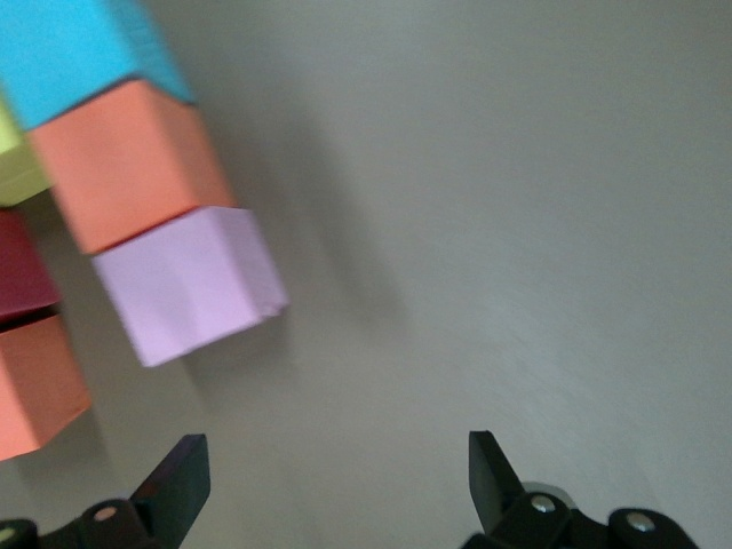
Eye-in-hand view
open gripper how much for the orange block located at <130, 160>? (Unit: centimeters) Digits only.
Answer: 8.4
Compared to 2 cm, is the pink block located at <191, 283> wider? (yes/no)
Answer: Yes.
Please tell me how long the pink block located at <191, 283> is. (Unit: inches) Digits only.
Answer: 3.3
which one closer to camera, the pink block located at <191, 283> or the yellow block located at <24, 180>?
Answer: pink block
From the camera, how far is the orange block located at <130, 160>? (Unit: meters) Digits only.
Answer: 0.204
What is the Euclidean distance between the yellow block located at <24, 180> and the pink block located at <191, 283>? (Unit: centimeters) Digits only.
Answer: 12.5
